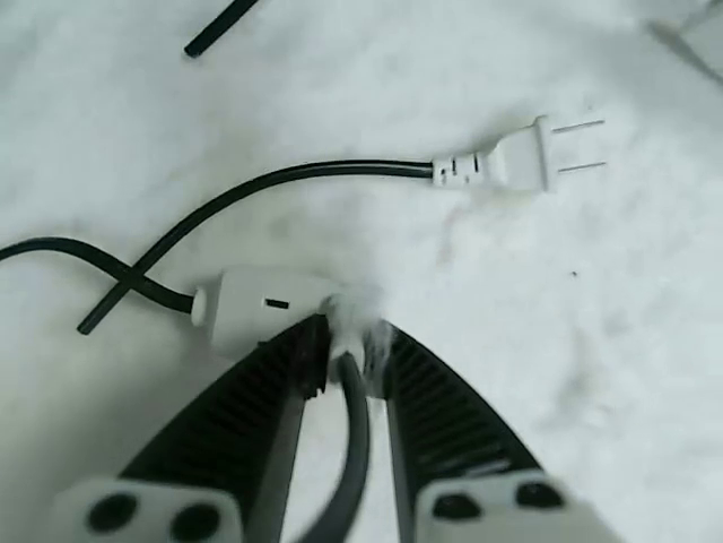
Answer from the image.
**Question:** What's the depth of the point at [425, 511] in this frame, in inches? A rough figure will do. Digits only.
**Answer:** 3

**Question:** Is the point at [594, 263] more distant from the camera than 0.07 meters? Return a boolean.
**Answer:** True

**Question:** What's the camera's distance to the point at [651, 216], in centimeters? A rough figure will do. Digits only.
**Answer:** 16

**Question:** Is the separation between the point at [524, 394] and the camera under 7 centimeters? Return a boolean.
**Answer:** False

